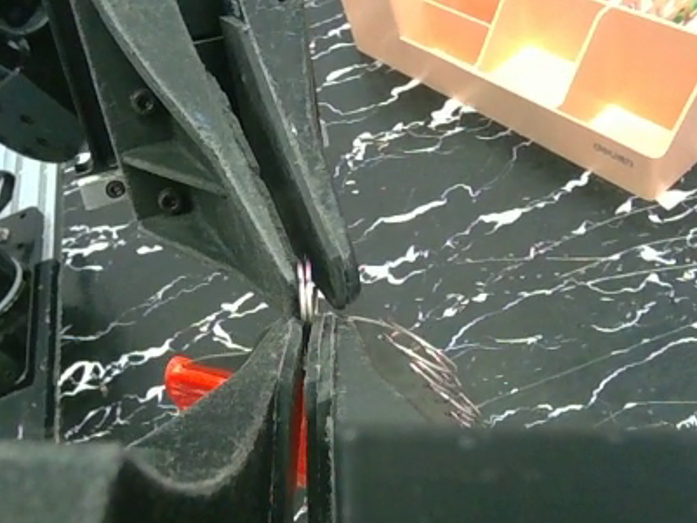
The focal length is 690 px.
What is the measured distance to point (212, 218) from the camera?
18.7cm

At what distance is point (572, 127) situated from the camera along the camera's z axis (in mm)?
465

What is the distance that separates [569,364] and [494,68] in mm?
248

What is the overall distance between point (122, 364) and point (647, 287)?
0.36 metres

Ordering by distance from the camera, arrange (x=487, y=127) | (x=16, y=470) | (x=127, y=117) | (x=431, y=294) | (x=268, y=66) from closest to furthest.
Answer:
(x=16, y=470) < (x=268, y=66) < (x=127, y=117) < (x=431, y=294) < (x=487, y=127)

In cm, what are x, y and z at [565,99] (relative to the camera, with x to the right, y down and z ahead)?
(15.1, -11.2, 47.1)

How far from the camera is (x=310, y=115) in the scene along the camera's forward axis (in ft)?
0.53

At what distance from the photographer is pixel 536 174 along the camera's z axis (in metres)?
0.49

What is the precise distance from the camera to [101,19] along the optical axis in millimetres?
173

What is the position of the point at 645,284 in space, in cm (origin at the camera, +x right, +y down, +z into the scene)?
(18.2, 1.4, 41.8)

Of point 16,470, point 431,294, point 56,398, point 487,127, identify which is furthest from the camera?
point 487,127

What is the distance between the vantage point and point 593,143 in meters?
0.46

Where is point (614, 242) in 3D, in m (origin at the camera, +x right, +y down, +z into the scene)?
(0.172, -0.012, 0.442)

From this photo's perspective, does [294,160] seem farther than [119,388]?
No

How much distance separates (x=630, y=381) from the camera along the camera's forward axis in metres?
0.39

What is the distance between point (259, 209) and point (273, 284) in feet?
0.06

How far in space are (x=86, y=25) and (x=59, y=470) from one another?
0.541 ft

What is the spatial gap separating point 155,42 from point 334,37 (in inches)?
21.37

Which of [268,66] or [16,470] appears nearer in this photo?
[16,470]

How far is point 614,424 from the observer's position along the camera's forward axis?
14.66 inches

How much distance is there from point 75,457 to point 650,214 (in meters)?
0.47

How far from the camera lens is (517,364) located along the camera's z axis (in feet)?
1.35

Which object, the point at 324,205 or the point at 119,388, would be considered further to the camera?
the point at 119,388
